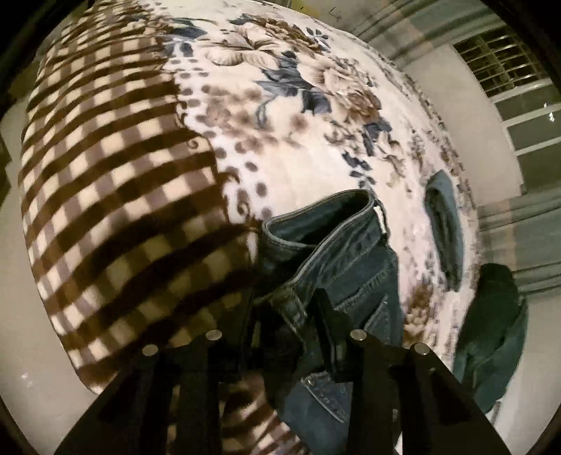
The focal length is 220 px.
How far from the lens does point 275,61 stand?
8.96 inches

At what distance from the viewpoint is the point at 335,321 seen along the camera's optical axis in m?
0.083

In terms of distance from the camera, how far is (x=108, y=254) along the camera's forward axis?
4.35 inches

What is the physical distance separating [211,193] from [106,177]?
8.7 centimetres

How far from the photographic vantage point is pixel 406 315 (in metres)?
0.308

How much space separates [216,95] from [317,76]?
0.199 metres

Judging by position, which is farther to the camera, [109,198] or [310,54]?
[310,54]

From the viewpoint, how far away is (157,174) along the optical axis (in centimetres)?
13.6

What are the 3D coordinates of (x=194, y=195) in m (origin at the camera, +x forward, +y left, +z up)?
(0.150, 0.066, 0.031)

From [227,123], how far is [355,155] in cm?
18.6

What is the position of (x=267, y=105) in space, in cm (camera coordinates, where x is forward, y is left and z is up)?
(20.4, 1.6, 14.4)

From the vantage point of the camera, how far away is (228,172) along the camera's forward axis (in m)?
0.168

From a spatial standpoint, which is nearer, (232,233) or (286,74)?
(232,233)

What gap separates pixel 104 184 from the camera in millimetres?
113

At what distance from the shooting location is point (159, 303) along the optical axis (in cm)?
12.6

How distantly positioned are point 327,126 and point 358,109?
0.431 ft

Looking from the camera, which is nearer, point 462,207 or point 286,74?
point 286,74
